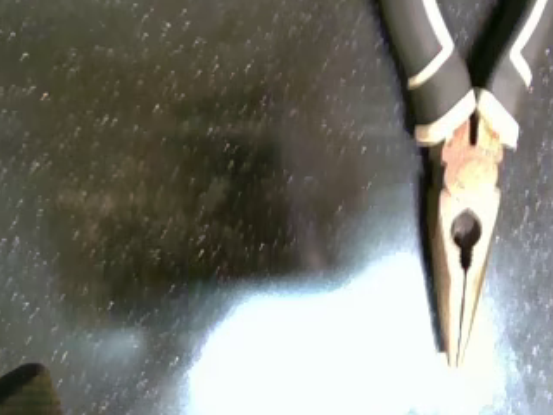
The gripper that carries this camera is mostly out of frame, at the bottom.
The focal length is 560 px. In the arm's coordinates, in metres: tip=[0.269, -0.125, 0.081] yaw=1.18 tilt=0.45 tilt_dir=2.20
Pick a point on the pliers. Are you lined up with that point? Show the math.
Pliers: pixel (467, 85)
Going straight down, the gripper lands at: (273, 295)
Gap right in the picture ≈ 0.052 m
Gap up in the picture ≈ 0.060 m
Picture right, in the arm's axes = (cos(yaw), sin(yaw)) = (cos(1.18), sin(1.18)) = (0.381, 0.925)
Picture up, in the arm's axes = (-sin(yaw), cos(yaw)) = (-0.925, 0.381)
Move = gap right * picture right + gap up * picture up = 0.052 * (0.381, 0.925) + 0.060 * (-0.925, 0.381) = (-0.036, 0.071) m
Target = tip + move = (0.269, -0.125) + (-0.036, 0.071) = (0.233, -0.054) m
Distance to move = sqrt((-0.036)^2 + 0.071^2) = 0.080 m
Lined up (within 0.02 m)? 0.080 >= 0.02, so no
